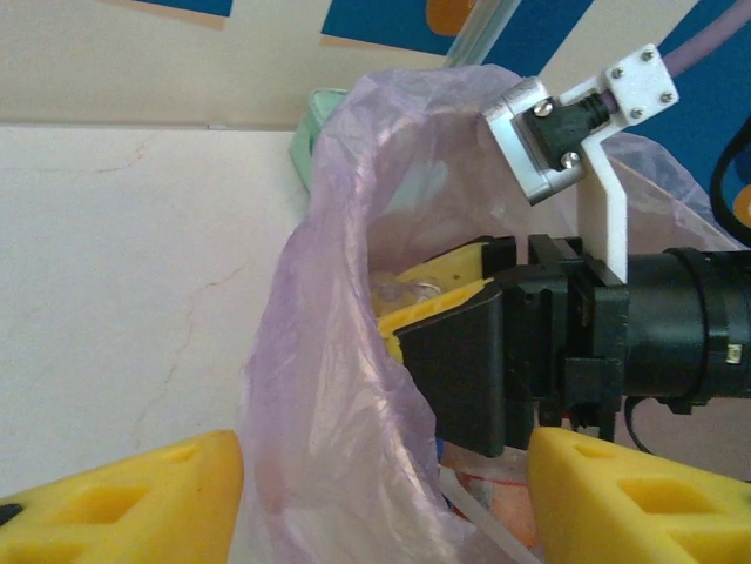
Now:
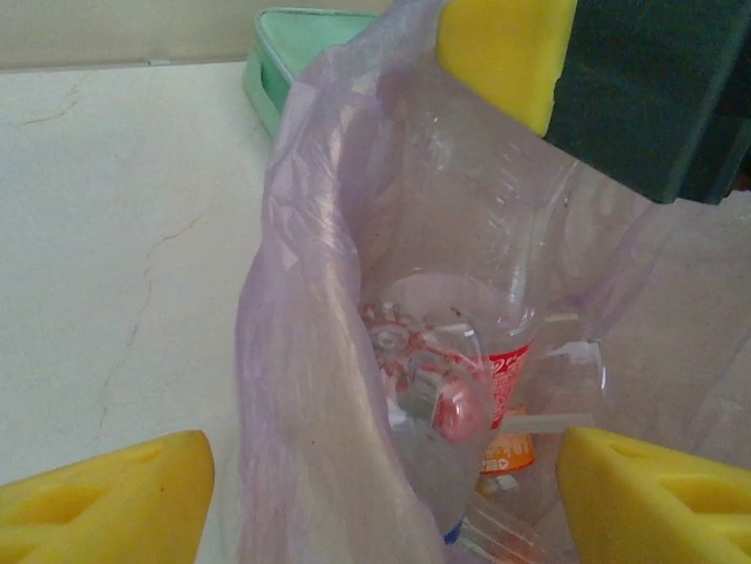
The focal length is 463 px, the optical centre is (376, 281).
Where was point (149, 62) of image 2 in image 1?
[208, 126]
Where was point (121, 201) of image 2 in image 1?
[172, 247]
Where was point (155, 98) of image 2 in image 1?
[211, 157]
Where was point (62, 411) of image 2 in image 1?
[98, 441]
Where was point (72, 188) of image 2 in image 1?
[130, 232]
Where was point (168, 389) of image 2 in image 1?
[198, 429]
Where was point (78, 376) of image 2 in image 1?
[116, 408]
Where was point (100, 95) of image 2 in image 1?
[163, 152]
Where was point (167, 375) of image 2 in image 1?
[198, 415]
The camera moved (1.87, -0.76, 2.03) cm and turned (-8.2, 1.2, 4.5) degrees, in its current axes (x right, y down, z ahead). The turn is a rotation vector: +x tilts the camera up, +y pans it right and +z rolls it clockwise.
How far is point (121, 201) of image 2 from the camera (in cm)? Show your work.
In image 1: (172, 247)
Lens distortion: small
Without the rotation = (172, 247) rotated by (8.2, -1.2, -4.5) degrees = (152, 196)
Disparity in x = 152 − 121 = 31 px
Pixels from centre = 152 − 376 = -224 px
Depth = (focal length × move right − pixels from centre × move ahead) ÷ disparity = (463 × 1.87 − (-224) × 2.03) ÷ 31 = (865.81 − (-454.72)) ÷ 31 = 1320.53 ÷ 31 = 42.6 cm
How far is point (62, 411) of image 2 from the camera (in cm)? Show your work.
In image 1: (98, 441)
Lens distortion: small
Without the rotation = (98, 441) rotated by (8.2, -1.2, -4.5) degrees = (107, 392)
Disparity in x = 107 − 62 = 45 px
Pixels from centre = 107 − 376 = -269 px
Depth = (focal length × move right − pixels from centre × move ahead) ÷ disparity = (463 × 1.87 − (-269) × 2.03) ÷ 45 = (865.81 − (-546.07)) ÷ 45 = 1411.88 ÷ 45 = 31.4 cm
